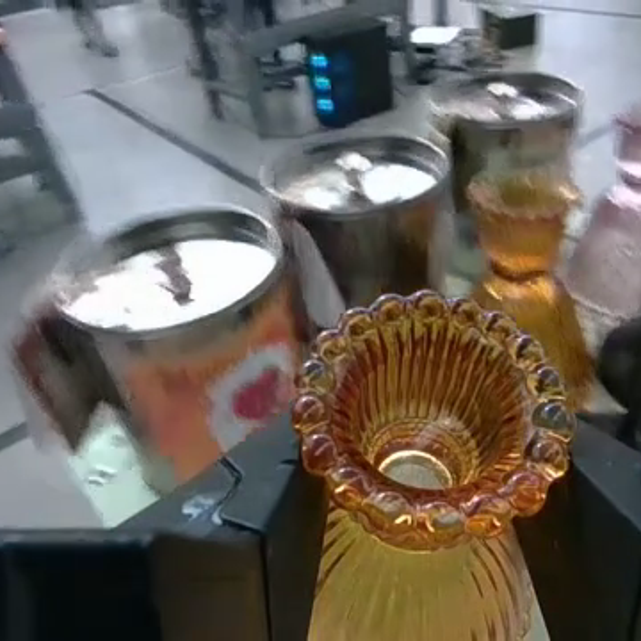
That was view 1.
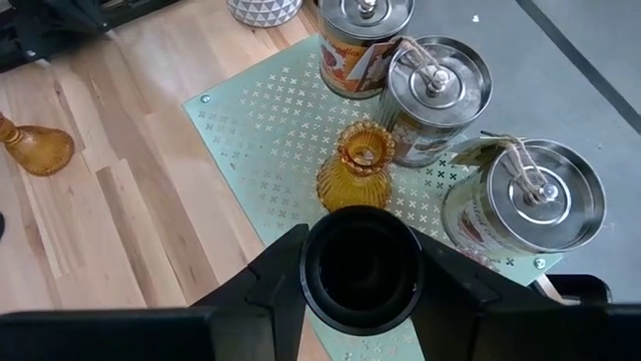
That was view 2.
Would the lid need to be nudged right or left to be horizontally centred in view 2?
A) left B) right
A)
